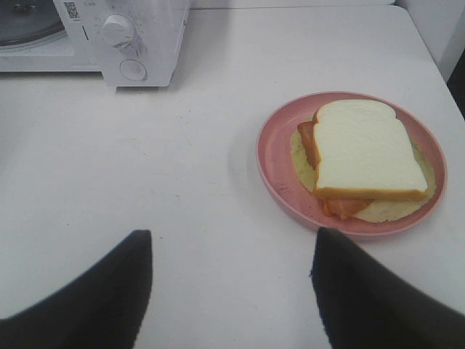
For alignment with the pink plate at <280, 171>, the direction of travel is right.
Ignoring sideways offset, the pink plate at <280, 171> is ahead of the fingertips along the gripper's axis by 12in.
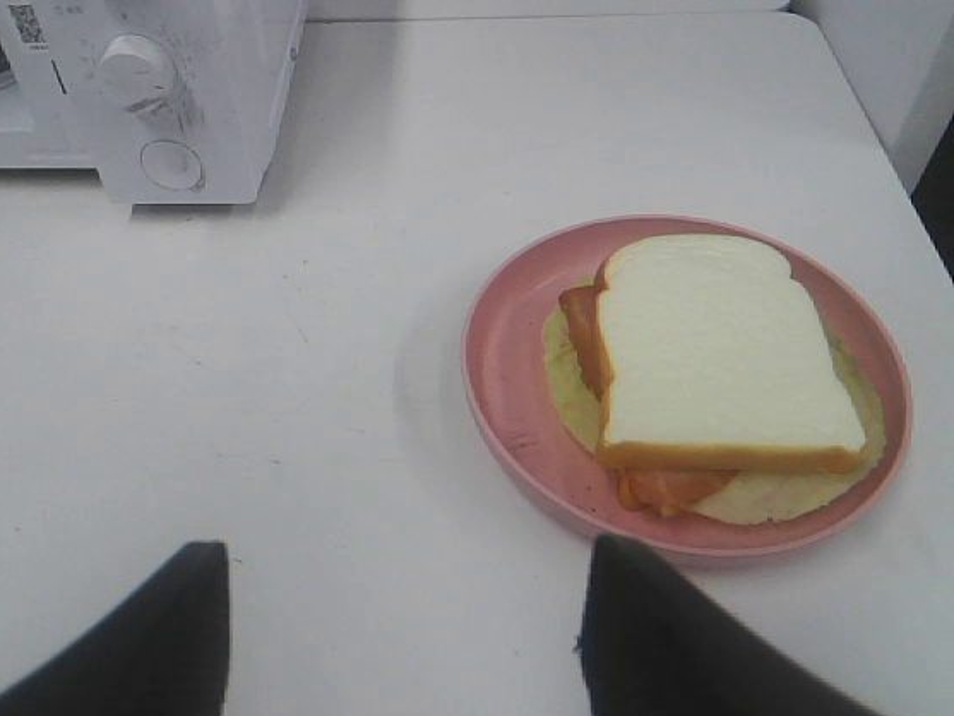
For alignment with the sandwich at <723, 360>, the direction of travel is right.
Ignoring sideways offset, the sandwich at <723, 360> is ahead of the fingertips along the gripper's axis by 10in.
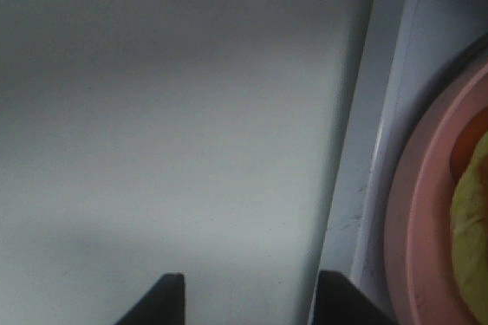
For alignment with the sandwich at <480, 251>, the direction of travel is right.
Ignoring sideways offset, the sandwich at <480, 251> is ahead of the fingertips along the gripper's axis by 4in.
